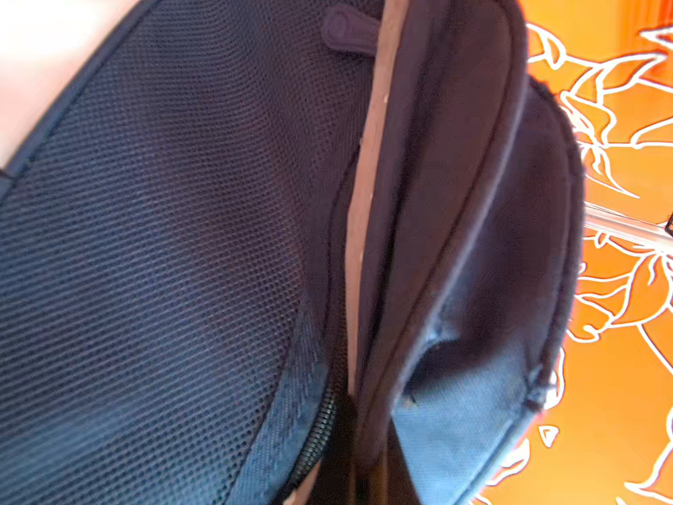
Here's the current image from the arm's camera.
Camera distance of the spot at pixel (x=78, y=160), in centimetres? Close to 11.1 cm.
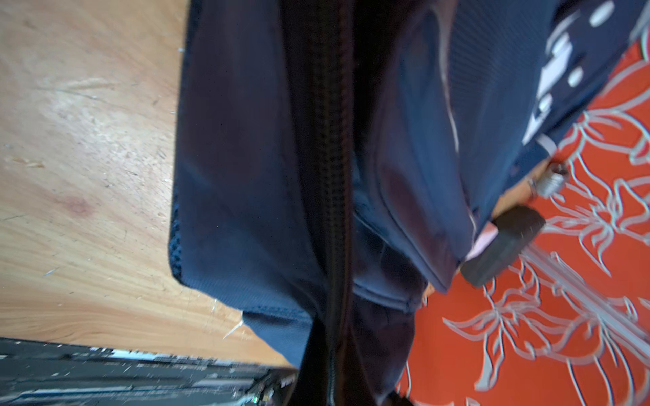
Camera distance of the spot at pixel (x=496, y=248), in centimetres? Close to 55.8 cm.
